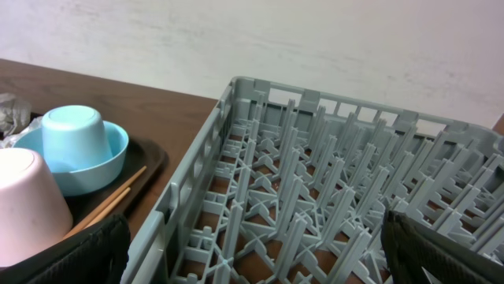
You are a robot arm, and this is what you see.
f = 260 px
Prompt: Compute the distance from the fingertips to the blue cup at [71, 138]. Roughly is fine. Answer in a sentence.
Response: It measures 10 in.

